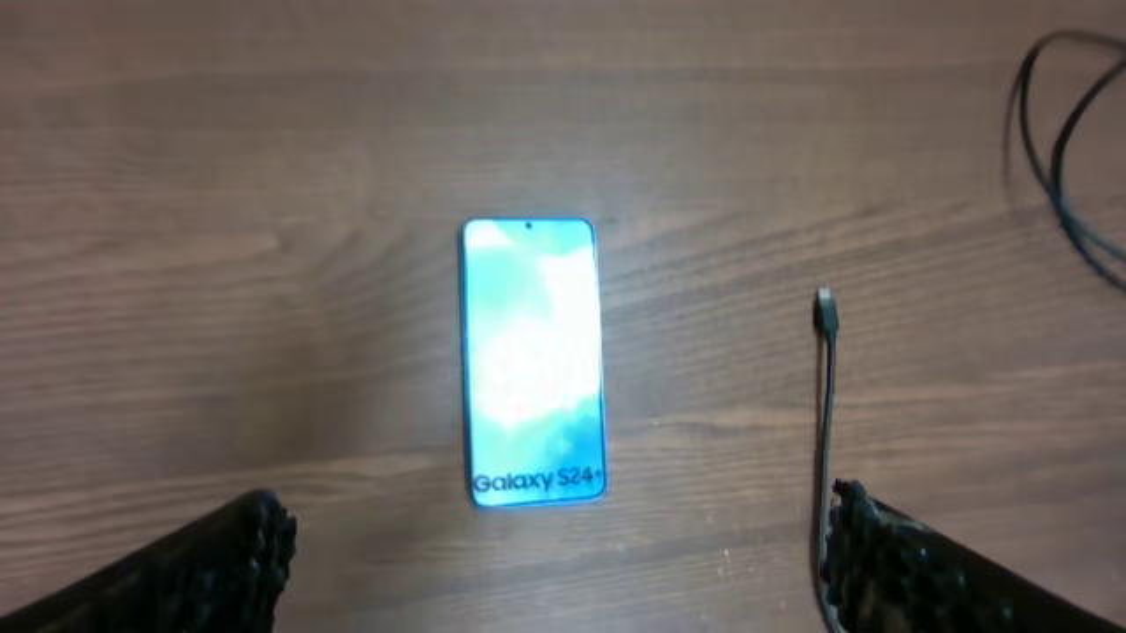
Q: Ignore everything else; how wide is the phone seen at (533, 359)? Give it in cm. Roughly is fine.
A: About 8 centimetres
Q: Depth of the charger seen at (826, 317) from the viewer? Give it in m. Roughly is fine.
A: About 0.35 metres
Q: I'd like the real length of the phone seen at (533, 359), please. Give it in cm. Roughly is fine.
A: About 16 centimetres
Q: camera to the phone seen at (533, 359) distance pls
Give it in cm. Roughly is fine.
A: About 32 centimetres
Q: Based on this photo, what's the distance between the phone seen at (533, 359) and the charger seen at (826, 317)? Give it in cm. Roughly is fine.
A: About 18 centimetres
